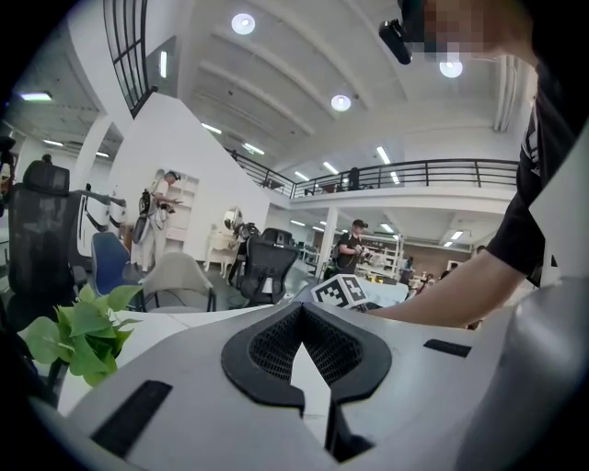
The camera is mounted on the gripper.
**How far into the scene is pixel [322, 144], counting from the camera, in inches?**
205

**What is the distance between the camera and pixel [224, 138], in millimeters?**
5865

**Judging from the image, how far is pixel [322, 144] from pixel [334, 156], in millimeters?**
1158

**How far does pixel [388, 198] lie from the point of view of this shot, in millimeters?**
2933

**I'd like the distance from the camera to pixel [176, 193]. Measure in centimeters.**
221

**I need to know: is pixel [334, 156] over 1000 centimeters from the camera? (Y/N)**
N

